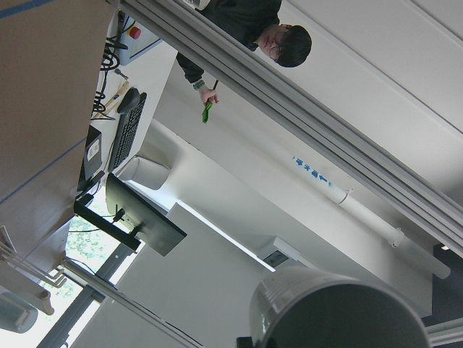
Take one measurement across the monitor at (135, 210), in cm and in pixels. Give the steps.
Actual span ≈ 32.2 cm
Opposite edges: (106, 184), (175, 246)
Span in pixels = √((175 - 106)² + (246 - 184)²) = 93 px
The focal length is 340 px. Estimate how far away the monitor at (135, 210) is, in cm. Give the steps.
Distance from the camera = focal length · actual span / span in pixels = 340 · 32.2 / 93 = 117.7 cm
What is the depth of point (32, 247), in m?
0.96
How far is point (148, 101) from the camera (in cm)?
143.5
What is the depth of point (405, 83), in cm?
231.7
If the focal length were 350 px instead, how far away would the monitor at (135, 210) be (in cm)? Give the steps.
Distance from the camera = focal length · actual span / span in pixels = 350 · 32.2 / 93 = 121.2 cm
